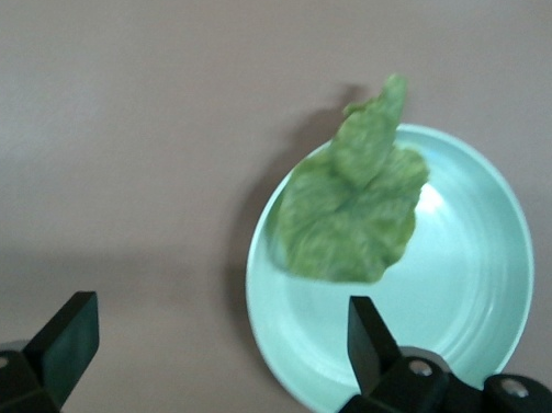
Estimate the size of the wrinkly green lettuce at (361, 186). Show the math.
True span ≈ 12.4 cm
Edge pixels: (312, 277), (402, 110)
Span in pixels = √((402 − 312)² + (277 − 110)²) = 190 px
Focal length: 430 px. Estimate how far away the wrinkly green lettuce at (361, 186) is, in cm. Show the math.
Depth = focal length × true span ÷ span in pixels = 430 × 12.4 ÷ 190 = 28.1 cm
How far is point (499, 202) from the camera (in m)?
0.286
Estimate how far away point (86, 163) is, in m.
0.273
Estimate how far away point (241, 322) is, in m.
0.284
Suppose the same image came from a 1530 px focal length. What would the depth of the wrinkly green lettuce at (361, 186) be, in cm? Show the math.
Depth = focal length × true span ÷ span in pixels = 1530 × 12.4 ÷ 190 = 99.9 cm
